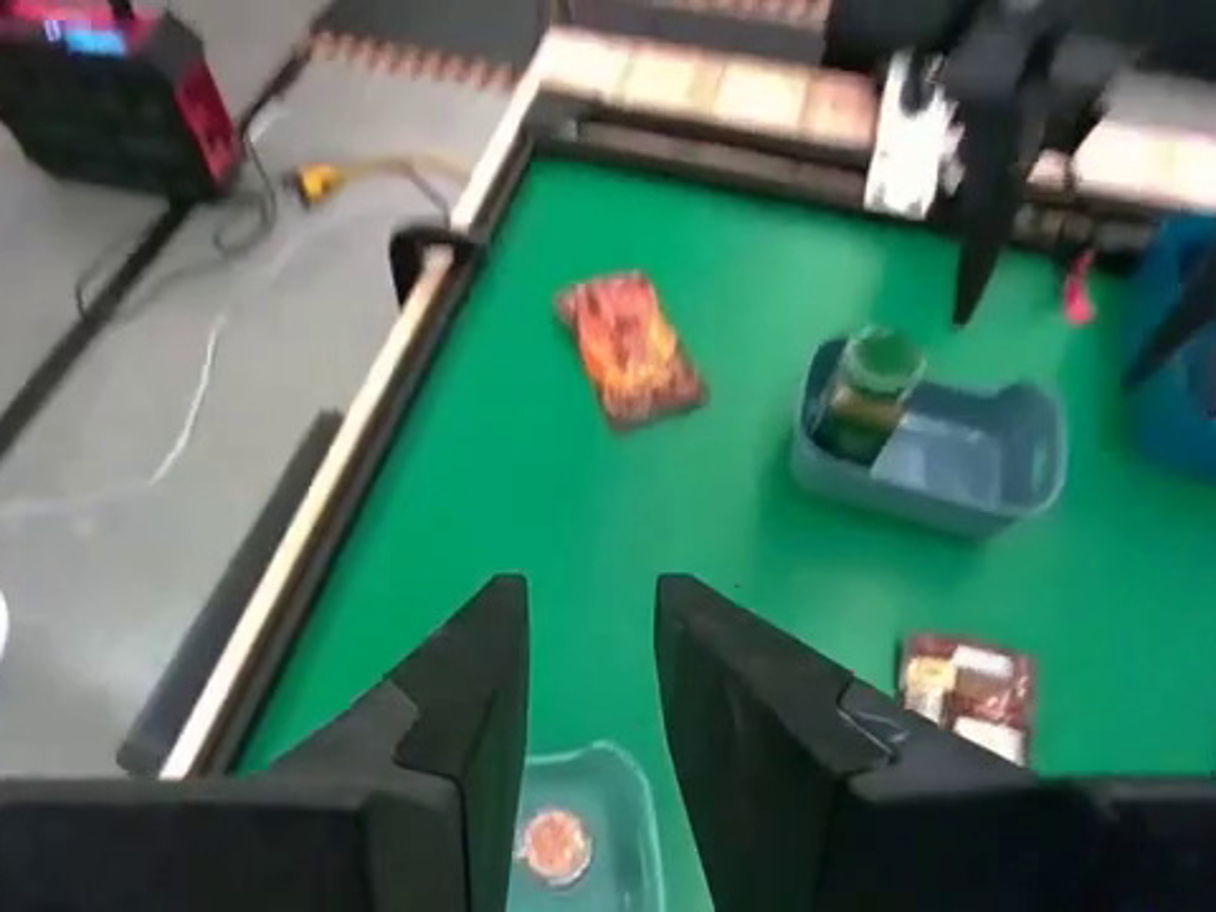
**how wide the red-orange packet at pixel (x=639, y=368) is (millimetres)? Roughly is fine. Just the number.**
73

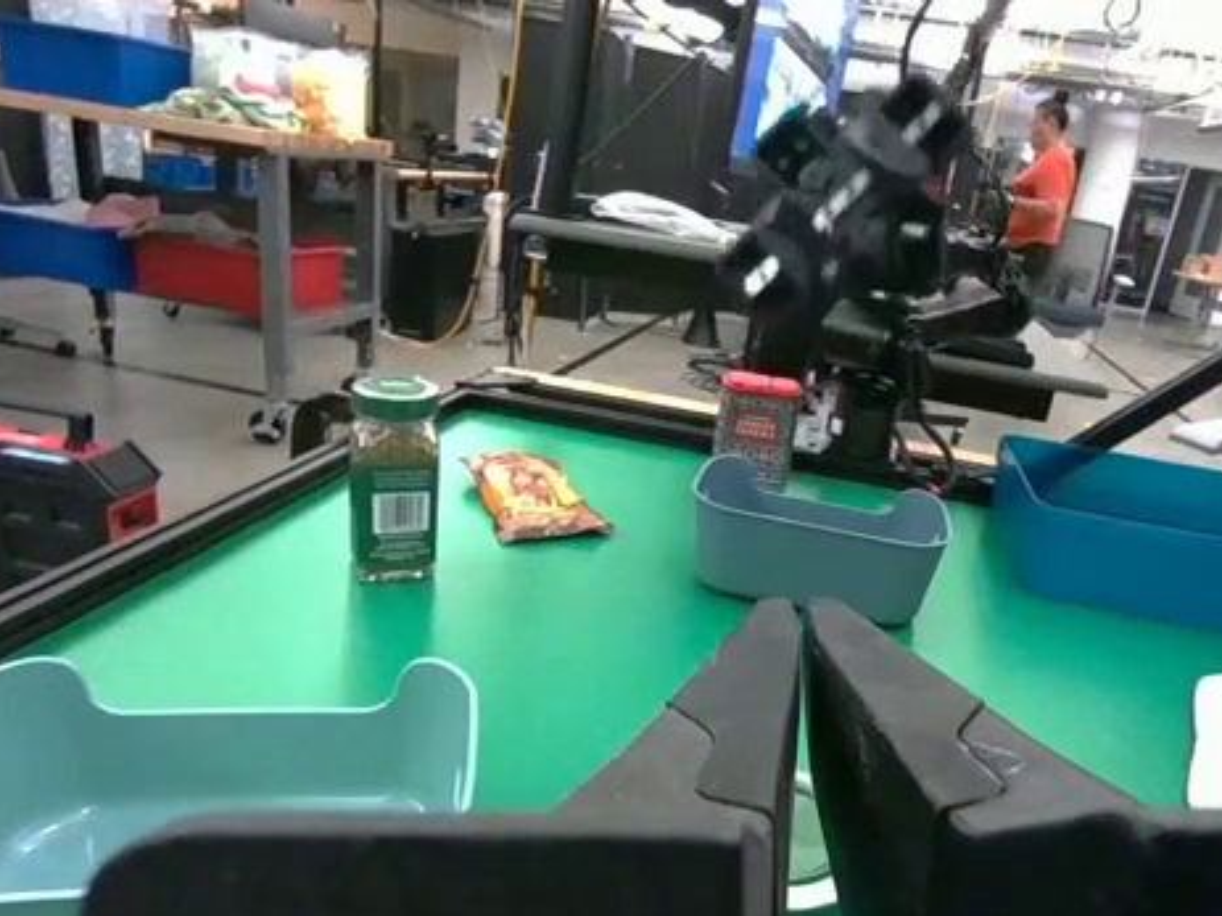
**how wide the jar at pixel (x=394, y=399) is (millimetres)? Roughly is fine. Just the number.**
43

